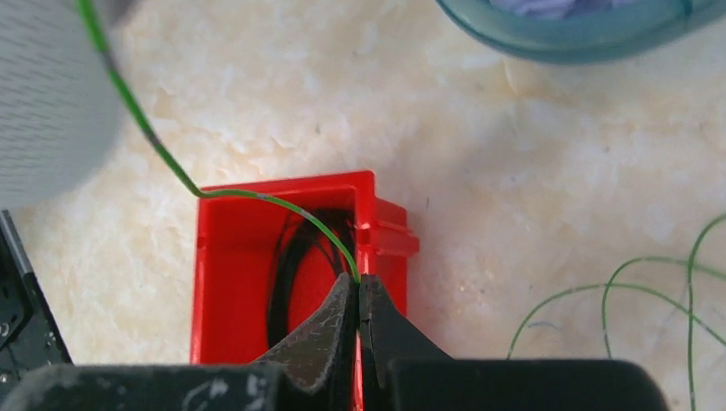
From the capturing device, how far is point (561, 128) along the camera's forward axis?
0.263 meters

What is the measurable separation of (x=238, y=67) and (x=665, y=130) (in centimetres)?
32.2

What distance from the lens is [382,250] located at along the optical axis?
0.752 ft

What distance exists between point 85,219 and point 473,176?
392 millimetres

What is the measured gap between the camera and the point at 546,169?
0.264 m

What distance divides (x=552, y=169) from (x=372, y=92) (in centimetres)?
13.8

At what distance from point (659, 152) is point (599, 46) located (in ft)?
0.299

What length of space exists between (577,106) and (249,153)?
0.246 metres

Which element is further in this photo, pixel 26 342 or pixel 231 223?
pixel 26 342

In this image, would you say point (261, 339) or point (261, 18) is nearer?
point (261, 339)

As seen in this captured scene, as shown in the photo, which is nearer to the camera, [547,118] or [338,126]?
[547,118]

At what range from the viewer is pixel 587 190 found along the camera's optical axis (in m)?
0.252

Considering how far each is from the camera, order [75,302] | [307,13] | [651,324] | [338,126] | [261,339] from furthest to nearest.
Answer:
1. [75,302]
2. [307,13]
3. [338,126]
4. [261,339]
5. [651,324]

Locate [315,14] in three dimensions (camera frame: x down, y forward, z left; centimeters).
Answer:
(-15.2, 35.7, 3.8)

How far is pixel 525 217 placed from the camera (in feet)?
0.870

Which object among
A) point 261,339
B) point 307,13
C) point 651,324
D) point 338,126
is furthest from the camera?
point 307,13

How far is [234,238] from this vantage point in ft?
0.944

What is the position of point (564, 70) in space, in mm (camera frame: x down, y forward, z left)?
(-82, 268, -124)

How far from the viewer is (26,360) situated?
0.455 m

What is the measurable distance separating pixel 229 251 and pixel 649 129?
26.1 cm

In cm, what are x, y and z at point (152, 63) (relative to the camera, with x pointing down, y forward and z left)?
(-13.9, 43.8, 20.6)

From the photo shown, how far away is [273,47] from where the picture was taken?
372 millimetres

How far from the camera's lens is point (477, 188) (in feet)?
0.921
